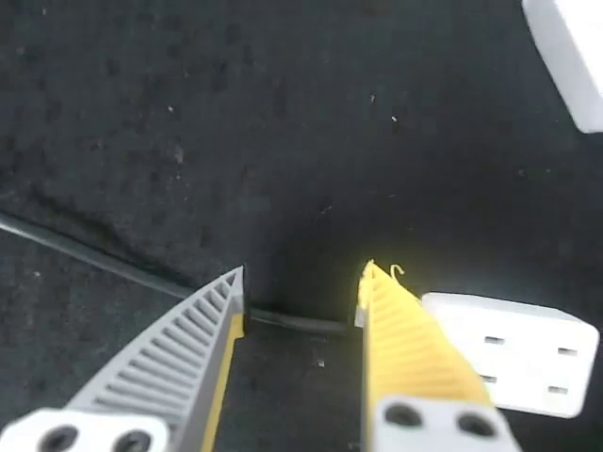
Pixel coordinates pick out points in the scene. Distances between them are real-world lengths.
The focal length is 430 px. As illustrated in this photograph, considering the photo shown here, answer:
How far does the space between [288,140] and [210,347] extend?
6.7 centimetres

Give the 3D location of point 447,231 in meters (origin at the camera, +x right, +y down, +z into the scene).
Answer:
(0.050, 0.004, 0.137)

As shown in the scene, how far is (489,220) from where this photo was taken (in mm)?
137

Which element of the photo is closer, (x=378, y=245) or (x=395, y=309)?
(x=395, y=309)

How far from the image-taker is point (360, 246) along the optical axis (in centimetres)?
13.6

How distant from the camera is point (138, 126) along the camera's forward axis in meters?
0.128

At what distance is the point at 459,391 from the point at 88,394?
0.220 feet

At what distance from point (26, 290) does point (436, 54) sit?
0.144m

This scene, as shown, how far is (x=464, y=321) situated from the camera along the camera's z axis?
120 mm

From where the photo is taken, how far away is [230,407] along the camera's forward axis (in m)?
0.140

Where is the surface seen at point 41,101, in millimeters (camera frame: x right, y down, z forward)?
(-73, -35, 126)

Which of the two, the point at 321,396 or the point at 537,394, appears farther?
the point at 321,396

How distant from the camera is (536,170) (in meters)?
0.136

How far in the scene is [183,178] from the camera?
13.1 centimetres

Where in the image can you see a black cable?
(114, 268)

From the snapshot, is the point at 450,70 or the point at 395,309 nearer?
the point at 395,309

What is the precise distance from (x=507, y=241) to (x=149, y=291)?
0.115 meters

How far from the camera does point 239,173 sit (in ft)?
0.431
